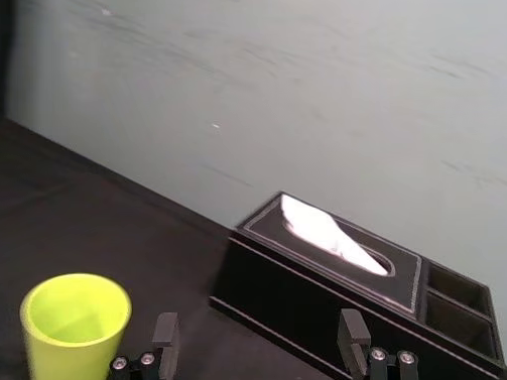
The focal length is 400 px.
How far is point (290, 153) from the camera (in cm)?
74.6
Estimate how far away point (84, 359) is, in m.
0.238
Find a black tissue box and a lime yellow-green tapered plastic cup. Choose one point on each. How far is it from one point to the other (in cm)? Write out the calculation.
Black tissue box: pixel (286, 287), depth: about 35.6 cm
Lime yellow-green tapered plastic cup: pixel (76, 314), depth: about 28.5 cm
Difference across the image: about 16.1 cm
Depth difference = 35.6 - 28.5 = 7.1 cm
Total distance = sqrt(difference across the image^2 + depth difference^2) = sqrt(16.1^2 + 7.1^2) = 17.6 cm
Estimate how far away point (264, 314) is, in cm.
37.8
